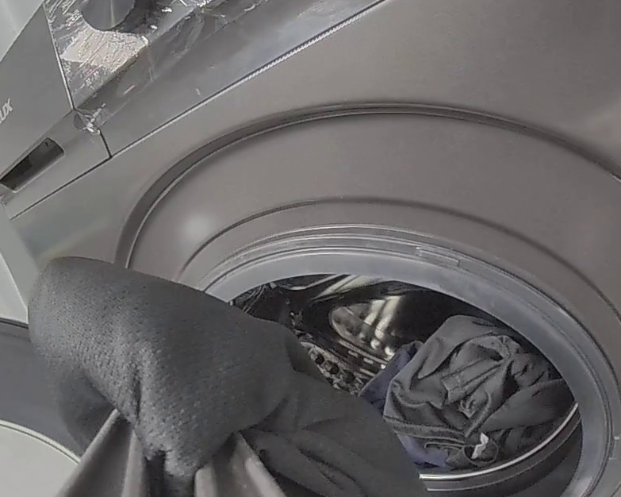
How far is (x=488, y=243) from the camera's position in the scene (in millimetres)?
204

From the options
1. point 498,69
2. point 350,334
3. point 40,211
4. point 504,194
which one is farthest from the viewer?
point 350,334

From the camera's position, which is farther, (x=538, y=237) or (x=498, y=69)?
(x=538, y=237)

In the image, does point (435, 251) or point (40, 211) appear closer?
point (435, 251)

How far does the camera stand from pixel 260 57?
0.587 ft

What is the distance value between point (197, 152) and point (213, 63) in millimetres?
55

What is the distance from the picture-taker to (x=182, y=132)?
216 mm

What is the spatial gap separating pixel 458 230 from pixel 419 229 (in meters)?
0.019

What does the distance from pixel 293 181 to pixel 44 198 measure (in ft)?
0.752

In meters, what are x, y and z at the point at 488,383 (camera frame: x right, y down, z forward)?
(0.175, 0.130, 0.405)

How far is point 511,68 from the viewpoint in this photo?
0.153 m

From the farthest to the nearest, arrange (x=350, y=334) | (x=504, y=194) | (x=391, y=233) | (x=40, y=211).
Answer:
(x=350, y=334)
(x=40, y=211)
(x=391, y=233)
(x=504, y=194)

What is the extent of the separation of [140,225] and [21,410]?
19.7cm

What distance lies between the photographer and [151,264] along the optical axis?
0.996ft

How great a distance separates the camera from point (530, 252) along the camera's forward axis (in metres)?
0.199

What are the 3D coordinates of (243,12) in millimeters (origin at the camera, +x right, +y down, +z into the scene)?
(-25, -107, 169)

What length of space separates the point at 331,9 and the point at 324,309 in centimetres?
54.5

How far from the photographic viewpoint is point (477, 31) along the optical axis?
0.149 meters

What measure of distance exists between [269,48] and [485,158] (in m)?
0.107

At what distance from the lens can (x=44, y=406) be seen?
0.296 meters

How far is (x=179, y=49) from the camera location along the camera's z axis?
187 millimetres

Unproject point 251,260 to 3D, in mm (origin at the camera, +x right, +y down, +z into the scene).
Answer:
(-35, 8, 253)

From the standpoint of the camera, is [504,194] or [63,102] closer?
[504,194]
